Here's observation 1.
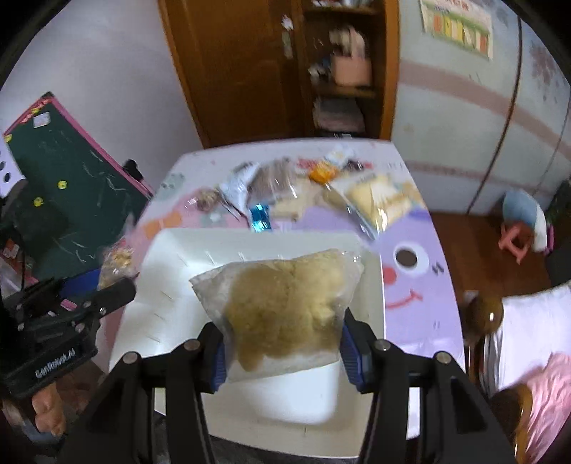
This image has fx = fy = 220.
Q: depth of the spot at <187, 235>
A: 31.3 centimeters
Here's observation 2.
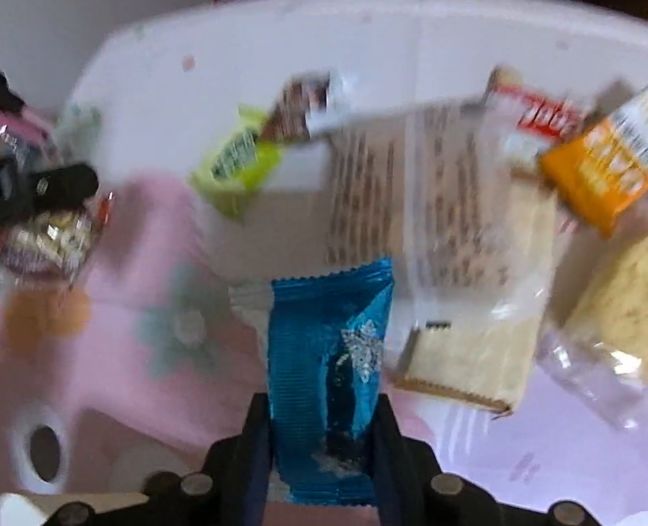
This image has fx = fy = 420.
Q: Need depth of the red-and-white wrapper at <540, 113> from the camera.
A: 20.4 centimeters
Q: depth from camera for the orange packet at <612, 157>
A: 16.4 centimeters
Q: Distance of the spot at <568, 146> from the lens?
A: 17.6 centimeters
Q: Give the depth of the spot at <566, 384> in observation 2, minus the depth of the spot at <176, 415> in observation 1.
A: 12.1 centimeters
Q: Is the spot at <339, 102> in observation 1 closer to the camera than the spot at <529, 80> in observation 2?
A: no
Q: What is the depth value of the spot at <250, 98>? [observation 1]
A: 128.2 centimeters
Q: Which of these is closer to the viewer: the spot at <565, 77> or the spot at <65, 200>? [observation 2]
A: the spot at <65, 200>
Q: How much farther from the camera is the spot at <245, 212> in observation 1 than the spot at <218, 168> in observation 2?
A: 17.2 centimeters
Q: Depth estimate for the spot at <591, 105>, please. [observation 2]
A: 20.8 centimeters
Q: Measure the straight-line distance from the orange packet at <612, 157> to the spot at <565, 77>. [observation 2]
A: 9.1 centimeters
